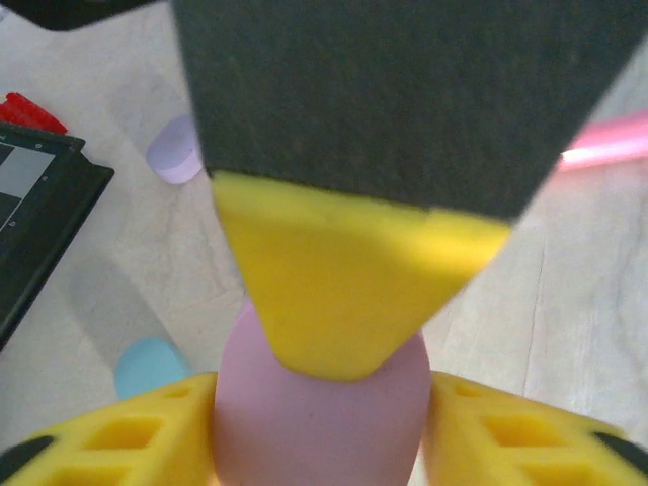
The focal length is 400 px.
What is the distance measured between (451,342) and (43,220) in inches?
11.85

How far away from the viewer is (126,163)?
346 mm

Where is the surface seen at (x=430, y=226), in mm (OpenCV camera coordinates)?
(11, -2, 41)

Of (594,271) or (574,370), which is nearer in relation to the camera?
(574,370)

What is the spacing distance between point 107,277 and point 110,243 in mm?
29

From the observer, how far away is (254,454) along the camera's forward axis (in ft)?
0.238

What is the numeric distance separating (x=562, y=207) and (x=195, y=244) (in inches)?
10.42

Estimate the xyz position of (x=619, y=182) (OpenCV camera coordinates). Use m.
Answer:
(0.211, -0.043, 0.276)

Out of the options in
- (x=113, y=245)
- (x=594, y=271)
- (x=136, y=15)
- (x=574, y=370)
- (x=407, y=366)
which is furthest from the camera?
(x=136, y=15)

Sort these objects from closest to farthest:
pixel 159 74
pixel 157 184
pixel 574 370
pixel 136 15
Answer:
pixel 574 370 → pixel 157 184 → pixel 159 74 → pixel 136 15

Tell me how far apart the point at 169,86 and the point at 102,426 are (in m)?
0.383

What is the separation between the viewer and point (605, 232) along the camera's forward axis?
26.2 cm

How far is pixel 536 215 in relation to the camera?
0.899 feet

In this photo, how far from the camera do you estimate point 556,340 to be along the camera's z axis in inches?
9.35

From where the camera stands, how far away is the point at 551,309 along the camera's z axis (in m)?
0.246

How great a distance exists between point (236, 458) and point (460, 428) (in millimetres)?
41

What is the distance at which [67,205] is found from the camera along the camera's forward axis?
0.310 m

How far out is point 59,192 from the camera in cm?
30.0

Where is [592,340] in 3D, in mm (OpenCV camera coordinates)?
(164, 58, 235)

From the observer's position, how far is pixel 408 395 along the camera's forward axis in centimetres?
6.9

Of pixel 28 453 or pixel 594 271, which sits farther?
pixel 594 271

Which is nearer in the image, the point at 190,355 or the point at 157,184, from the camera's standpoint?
the point at 190,355

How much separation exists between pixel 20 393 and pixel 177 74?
0.301 meters
